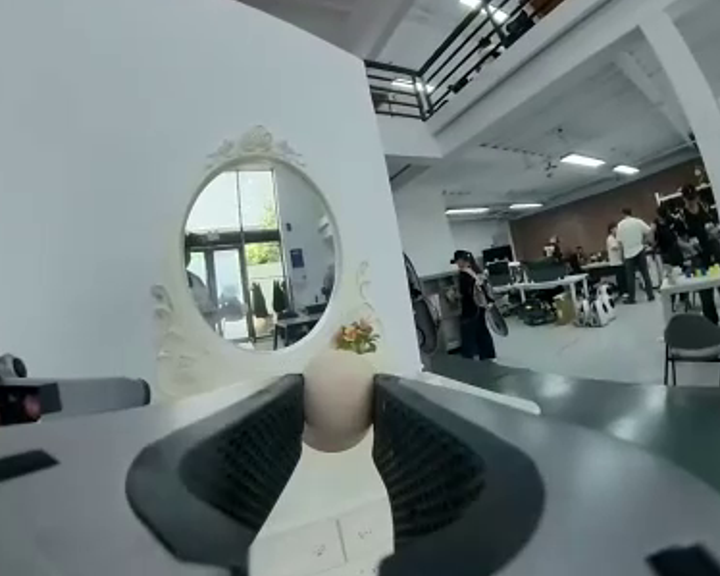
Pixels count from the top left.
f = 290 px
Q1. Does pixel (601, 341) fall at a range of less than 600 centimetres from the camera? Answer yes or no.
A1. Yes.

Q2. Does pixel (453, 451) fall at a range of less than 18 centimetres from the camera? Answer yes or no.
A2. Yes.

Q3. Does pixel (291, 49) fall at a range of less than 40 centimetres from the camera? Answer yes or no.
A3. No.

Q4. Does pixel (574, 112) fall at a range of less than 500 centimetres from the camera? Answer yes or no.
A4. Yes.

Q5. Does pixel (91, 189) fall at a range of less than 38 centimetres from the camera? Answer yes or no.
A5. No.

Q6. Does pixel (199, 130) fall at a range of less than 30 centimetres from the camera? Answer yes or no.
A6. No.

